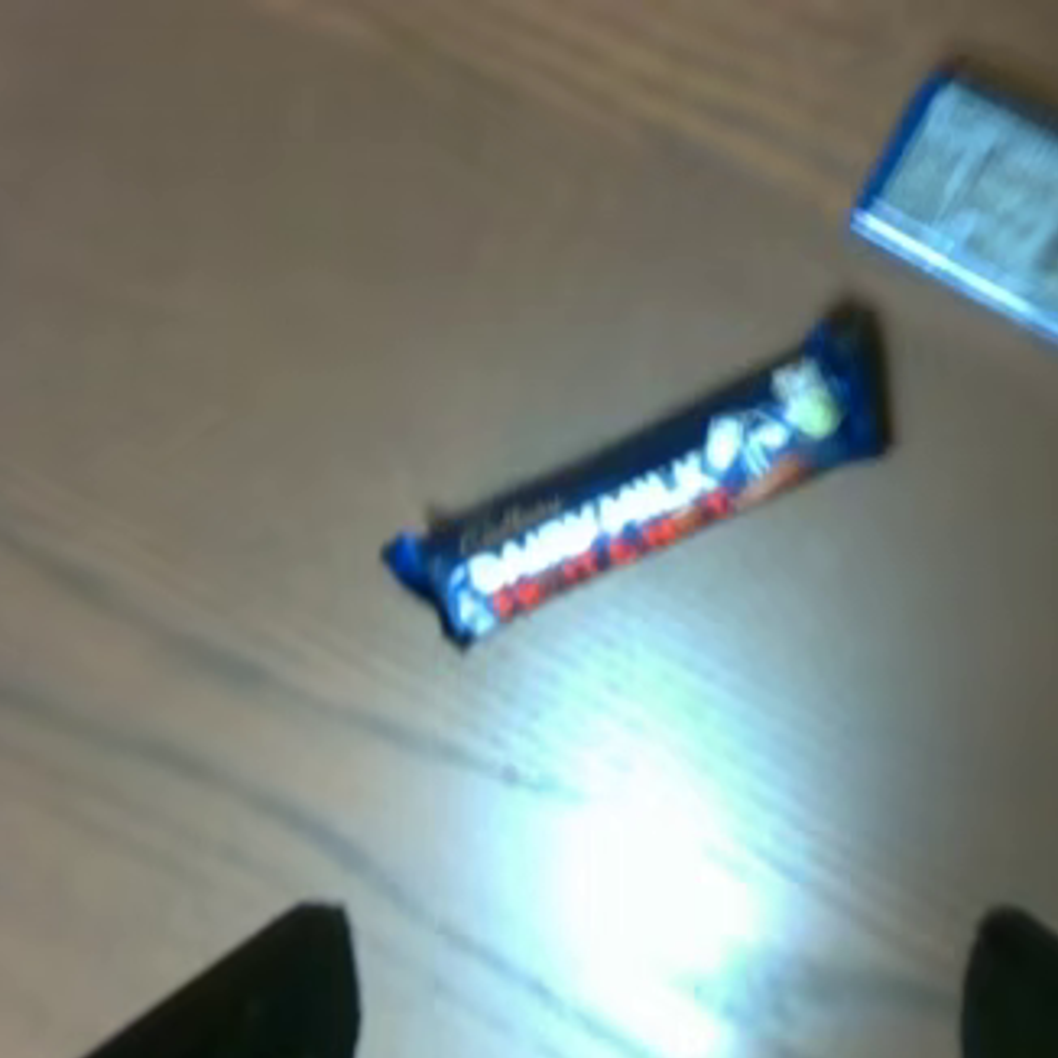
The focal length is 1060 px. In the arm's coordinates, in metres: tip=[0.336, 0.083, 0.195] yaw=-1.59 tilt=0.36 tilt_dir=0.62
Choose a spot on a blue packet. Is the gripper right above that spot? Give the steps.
Blue packet: pixel (1043, 222)
Spot straight below the gripper: (806, 583)
Offset right in the image ≈ 0.053 m
Offset up in the image ≈ 0.091 m
Image right, in the arm's axes = (cos(yaw), sin(yaw)) = (cos(-1.59), sin(-1.59)) = (-0.019, -1.000)
Image up, in the arm's axes = (-sin(yaw), cos(yaw)) = (1.000, -0.019)
Move = offset right × image right + offset up × image up = 0.053 × (-0.019, -1.000) + 0.091 × (1.000, -0.019) = (0.090, -0.055) m
New position = tip + move = (0.336, 0.083) + (0.090, -0.055) = (0.426, 0.028) m
Distance to move = √(0.090² + (-0.055)²) = 0.105 m
Lined up (within 0.02 m)? 0.105 ≥ 0.02, so no
